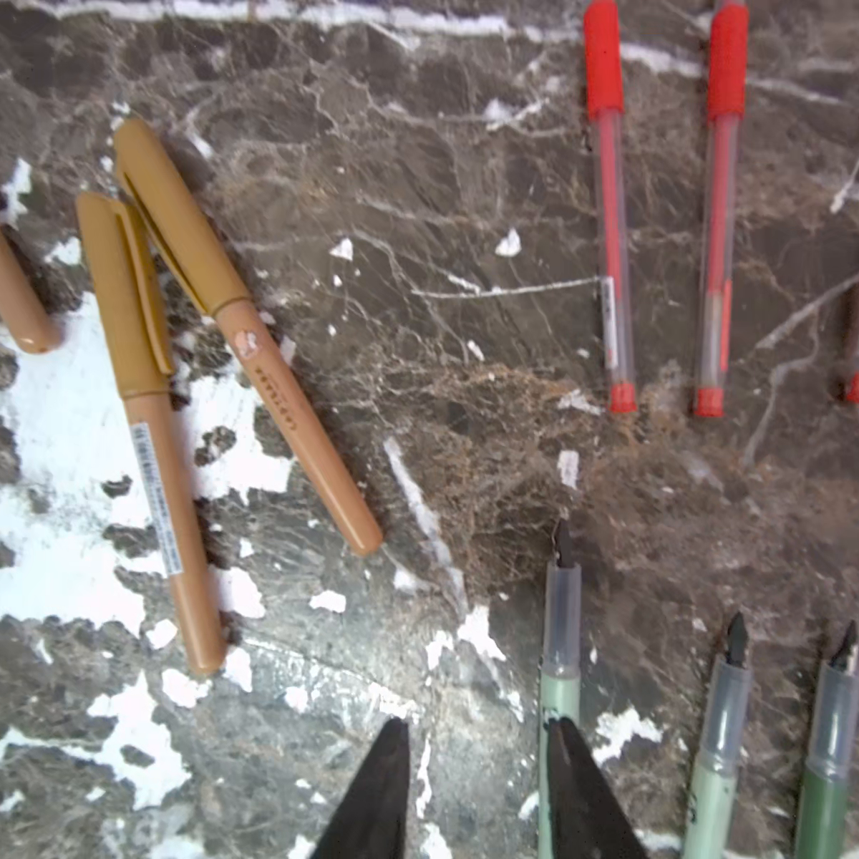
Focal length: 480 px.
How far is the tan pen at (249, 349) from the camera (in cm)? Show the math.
Real span ≈ 13.8 cm
Endpoints: (120, 127), (367, 553)
Span in the image = √((367 − 120)² + (553 − 127)²) = 492 px
Depth = focal length × real span / span in the image = 480 × 13.8 / 492 = 13.5 cm
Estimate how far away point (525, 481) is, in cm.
15.3
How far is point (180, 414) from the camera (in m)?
0.15
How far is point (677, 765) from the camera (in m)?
0.15
